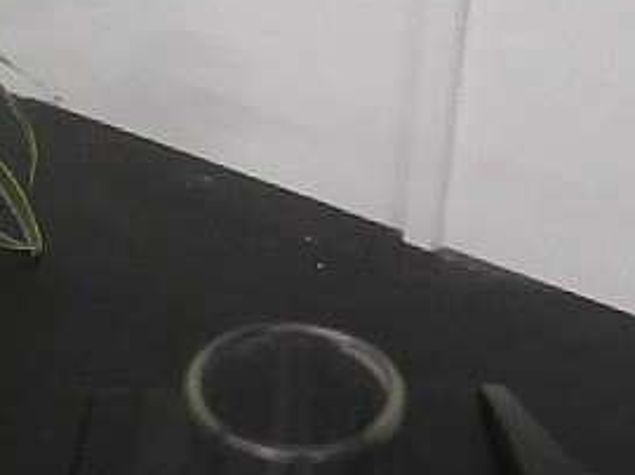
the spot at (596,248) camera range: 83 cm
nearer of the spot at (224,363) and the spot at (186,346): the spot at (224,363)
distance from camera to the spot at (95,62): 105 cm
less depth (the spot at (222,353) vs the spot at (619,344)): the spot at (222,353)
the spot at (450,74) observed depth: 84 cm
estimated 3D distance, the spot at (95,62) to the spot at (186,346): 40 cm
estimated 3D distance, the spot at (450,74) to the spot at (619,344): 22 cm
